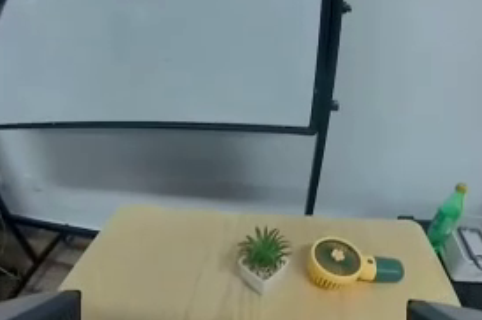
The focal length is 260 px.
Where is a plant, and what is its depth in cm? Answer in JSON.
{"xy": [264, 250], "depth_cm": 34.9}
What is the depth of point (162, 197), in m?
1.15
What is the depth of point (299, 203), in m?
1.09
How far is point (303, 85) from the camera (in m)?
0.53
